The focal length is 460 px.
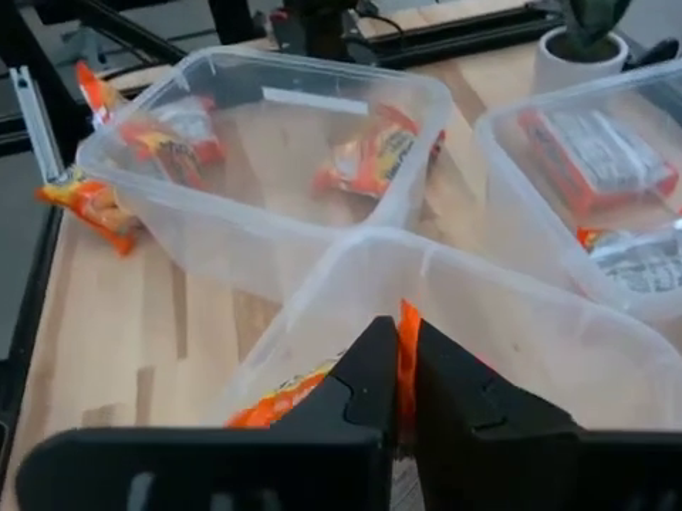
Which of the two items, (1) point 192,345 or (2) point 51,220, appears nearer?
(1) point 192,345

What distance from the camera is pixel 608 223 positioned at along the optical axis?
0.454 meters

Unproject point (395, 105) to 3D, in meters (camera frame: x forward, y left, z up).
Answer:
(0.399, -0.047, 0.128)

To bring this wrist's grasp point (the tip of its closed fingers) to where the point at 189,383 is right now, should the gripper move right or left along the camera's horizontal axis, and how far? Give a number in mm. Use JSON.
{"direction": "left", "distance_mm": 142}

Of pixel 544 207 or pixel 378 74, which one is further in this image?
pixel 378 74

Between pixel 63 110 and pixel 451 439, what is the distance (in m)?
0.701

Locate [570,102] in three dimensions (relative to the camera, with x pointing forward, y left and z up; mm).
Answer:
(366, -183, 121)

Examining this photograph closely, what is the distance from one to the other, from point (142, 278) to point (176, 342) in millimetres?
95

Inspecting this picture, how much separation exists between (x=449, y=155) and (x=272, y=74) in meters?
0.228

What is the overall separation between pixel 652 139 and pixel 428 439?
21.03 inches

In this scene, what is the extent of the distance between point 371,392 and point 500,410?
0.061 ft

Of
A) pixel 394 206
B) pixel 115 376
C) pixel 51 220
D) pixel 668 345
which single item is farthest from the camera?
pixel 51 220

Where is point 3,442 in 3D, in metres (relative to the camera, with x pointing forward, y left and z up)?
(0.372, 0.268, -0.148)

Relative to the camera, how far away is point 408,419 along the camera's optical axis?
0.092m

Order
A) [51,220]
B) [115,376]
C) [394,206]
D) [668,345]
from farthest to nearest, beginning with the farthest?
[51,220]
[115,376]
[394,206]
[668,345]

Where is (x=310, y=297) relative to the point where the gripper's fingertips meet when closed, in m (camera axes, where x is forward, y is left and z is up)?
(0.140, 0.029, -0.003)

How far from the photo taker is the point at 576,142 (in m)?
0.481

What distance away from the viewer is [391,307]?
295mm

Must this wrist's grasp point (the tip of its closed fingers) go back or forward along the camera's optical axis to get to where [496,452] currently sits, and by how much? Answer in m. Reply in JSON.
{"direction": "back", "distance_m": 0.056}

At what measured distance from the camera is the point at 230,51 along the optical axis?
1.506 feet

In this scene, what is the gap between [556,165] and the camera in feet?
1.604

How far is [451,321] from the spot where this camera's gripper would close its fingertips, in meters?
0.183

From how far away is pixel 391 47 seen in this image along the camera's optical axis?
73.7 centimetres

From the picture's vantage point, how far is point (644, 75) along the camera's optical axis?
373 millimetres

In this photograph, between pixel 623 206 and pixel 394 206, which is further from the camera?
pixel 623 206

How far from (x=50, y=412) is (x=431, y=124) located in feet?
1.287

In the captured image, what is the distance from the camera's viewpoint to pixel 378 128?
16.71 inches
